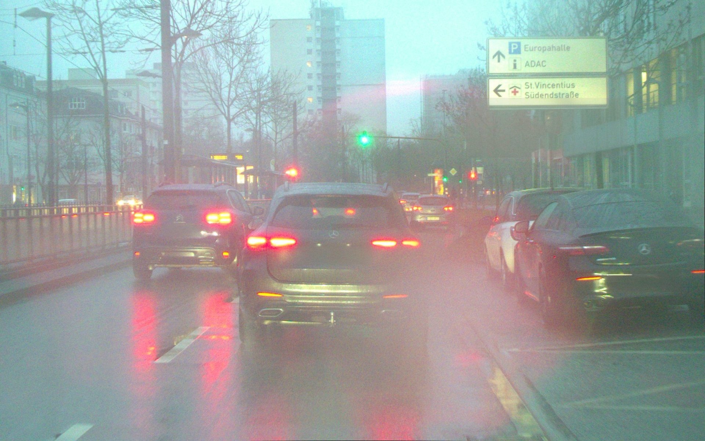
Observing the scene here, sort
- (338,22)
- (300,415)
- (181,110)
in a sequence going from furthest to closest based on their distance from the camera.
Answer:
(181,110), (338,22), (300,415)

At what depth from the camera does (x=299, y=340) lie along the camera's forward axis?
37.0ft

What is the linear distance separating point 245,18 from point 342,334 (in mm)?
31094

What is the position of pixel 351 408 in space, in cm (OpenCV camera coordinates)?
(1, 171, 1123)

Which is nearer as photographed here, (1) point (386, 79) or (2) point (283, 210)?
(2) point (283, 210)

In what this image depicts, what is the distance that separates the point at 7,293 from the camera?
55.8ft

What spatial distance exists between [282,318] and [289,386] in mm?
598

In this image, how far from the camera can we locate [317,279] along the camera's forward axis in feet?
37.1

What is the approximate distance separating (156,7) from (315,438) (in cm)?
2690

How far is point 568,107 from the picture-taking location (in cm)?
2822

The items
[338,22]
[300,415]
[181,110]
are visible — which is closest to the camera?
[300,415]

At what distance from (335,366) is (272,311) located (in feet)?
2.47

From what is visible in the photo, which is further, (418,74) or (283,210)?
(418,74)

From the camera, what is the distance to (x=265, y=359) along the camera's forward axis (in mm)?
11361

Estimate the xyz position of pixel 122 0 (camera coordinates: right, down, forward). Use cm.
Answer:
(-551, -519, 3050)

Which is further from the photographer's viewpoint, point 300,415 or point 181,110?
point 181,110

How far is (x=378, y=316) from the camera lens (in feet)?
37.1

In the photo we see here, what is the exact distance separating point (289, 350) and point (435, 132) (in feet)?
57.8

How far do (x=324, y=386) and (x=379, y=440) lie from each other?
2.26 ft

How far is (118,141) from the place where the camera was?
30557 millimetres

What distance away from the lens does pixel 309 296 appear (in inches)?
444

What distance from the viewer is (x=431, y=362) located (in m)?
11.2

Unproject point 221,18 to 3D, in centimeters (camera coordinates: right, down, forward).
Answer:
(-411, -627, 4021)
